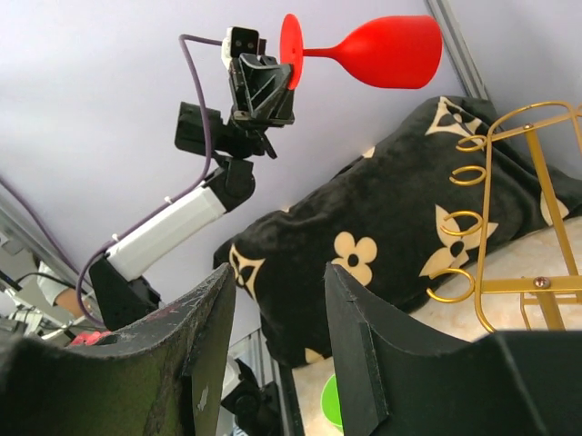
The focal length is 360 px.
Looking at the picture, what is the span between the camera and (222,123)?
522 mm

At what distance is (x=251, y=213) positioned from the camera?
33.77 inches

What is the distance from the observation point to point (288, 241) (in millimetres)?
734

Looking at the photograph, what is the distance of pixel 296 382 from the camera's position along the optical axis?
0.750 metres

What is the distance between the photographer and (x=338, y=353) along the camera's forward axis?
0.112m

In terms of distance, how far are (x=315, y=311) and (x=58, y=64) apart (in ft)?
2.314

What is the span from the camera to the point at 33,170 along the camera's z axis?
759 mm

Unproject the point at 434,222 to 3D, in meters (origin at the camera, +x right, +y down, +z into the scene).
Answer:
(0.264, 0.004, 0.655)

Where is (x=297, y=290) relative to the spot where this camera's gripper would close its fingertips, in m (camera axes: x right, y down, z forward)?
(0.018, 0.119, 0.569)

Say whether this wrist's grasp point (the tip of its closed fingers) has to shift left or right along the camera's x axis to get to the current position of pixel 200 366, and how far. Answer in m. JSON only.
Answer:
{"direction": "left", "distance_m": 0.018}

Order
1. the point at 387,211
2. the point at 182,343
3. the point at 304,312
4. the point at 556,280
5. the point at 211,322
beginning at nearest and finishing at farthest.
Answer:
the point at 182,343 → the point at 211,322 → the point at 556,280 → the point at 387,211 → the point at 304,312

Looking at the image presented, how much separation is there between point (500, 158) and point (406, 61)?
0.387 m

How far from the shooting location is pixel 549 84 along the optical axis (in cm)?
63.0

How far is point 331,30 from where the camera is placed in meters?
0.735

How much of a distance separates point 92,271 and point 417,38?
515mm

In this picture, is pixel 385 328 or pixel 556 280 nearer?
pixel 385 328

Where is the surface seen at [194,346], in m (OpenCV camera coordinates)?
(-0.021, 0.028, 0.079)

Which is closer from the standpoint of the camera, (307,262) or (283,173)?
(307,262)

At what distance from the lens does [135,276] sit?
0.532m

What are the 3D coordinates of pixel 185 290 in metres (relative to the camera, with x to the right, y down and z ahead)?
(-0.268, 0.177, 0.910)

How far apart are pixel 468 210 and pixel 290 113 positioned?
1.312 feet

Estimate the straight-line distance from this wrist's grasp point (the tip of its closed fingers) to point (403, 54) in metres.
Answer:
0.339

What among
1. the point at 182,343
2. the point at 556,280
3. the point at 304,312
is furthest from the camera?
the point at 304,312

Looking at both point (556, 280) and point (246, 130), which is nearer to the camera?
point (556, 280)

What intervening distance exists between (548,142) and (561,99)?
12.5cm

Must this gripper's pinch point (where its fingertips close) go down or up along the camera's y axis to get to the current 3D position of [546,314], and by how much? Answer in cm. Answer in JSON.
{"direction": "down", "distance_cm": 4.4}

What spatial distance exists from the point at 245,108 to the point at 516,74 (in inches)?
22.20
